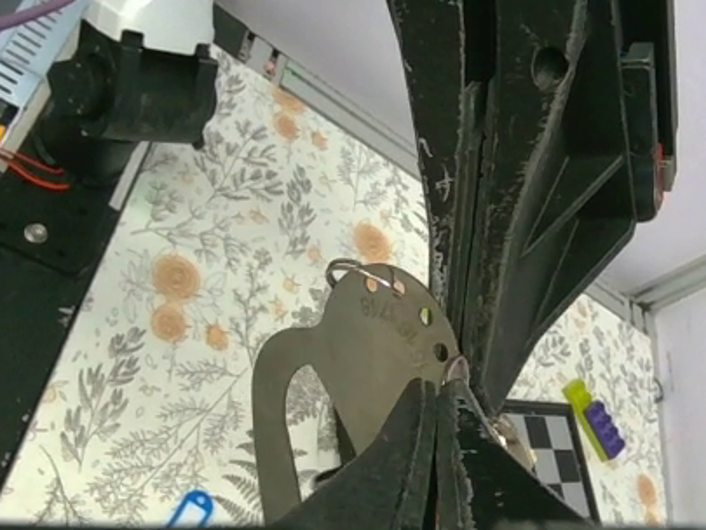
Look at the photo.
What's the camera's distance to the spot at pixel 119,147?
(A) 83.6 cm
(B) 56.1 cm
B
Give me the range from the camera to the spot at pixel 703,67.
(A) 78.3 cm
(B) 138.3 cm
A
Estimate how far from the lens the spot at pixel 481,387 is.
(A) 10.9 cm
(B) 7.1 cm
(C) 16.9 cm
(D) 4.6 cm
C
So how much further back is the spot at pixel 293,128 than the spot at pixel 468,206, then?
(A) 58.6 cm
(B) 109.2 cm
A
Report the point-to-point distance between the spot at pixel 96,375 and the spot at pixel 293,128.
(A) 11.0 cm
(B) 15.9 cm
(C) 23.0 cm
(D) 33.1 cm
D
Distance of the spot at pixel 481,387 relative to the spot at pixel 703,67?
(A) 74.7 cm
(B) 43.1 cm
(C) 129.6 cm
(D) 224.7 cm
A
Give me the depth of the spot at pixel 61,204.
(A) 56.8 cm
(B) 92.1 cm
A
